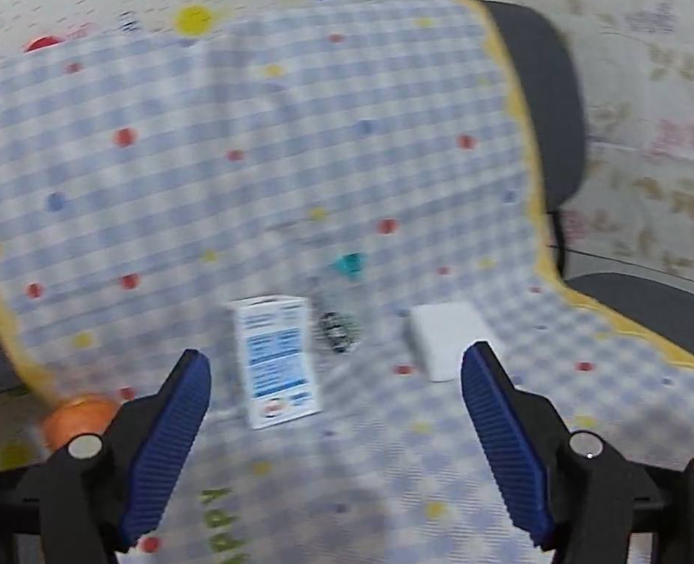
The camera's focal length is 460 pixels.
The camera sees the spot at (169,259) at a depth of 0.349 m.
The depth at the spot at (496,9) is 0.463 m.
Given the spot at (64,84) and the spot at (691,140), the farther one from the lens is the spot at (691,140).
The image puts the spot at (254,344) at a depth of 0.366 m.
The distance between the lens and the spot at (682,425) is 0.288 m.
The camera is separated from the spot at (101,214) by 0.320 m.
Measured in 3D, the distance from the spot at (254,344) to the spot at (691,140) is 0.617 m.
